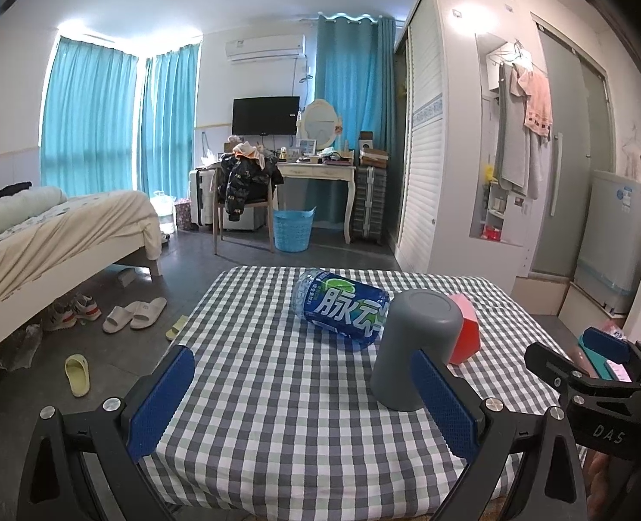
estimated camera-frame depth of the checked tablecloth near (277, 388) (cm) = 23.2
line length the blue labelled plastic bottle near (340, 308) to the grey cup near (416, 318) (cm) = 11.9
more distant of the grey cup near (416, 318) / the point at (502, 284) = point at (502, 284)
